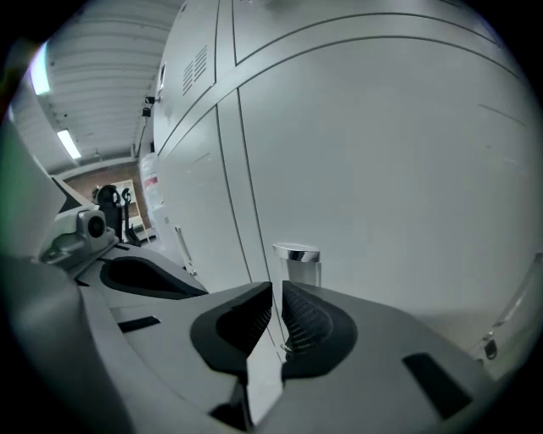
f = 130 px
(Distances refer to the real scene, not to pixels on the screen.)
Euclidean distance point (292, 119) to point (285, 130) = 9 millimetres.
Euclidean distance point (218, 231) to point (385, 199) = 188 millimetres.
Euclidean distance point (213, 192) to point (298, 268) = 134 millimetres.
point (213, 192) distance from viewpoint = 154 millimetres.
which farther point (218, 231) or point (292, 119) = Point (218, 231).
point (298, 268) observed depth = 120 millimetres.
